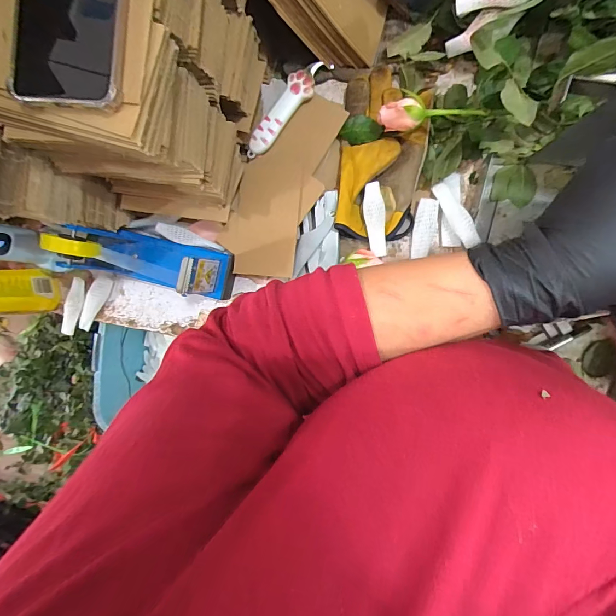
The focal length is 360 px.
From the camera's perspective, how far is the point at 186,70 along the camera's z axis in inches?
12.53

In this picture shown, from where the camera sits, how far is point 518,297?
0.560 feet

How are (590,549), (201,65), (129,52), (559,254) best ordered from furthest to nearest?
1. (201,65)
2. (129,52)
3. (559,254)
4. (590,549)

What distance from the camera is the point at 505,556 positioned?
121mm

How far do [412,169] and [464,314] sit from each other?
312 millimetres

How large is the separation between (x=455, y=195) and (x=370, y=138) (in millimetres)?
124

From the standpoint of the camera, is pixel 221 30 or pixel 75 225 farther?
pixel 75 225

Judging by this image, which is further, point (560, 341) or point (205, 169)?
point (560, 341)

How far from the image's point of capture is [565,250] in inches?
6.55

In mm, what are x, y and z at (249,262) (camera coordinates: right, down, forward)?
(-77, -60, 478)

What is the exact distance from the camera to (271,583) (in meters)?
0.112

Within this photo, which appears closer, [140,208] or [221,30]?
[221,30]

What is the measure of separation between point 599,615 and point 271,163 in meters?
0.472

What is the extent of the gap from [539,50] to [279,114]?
303mm

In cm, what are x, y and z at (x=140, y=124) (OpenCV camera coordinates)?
(-11.8, -13.0, 25.7)

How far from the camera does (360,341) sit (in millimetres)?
211

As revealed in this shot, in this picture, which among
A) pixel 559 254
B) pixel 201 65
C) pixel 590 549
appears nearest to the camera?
pixel 590 549

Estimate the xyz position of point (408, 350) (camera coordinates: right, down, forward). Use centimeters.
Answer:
(5.8, 2.5, 21.0)

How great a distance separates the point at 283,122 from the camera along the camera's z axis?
45.5cm

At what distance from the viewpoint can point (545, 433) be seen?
146 millimetres

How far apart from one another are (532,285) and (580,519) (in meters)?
0.095

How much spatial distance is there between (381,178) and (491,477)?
0.385 m

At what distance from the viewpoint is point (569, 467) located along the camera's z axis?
0.138 meters
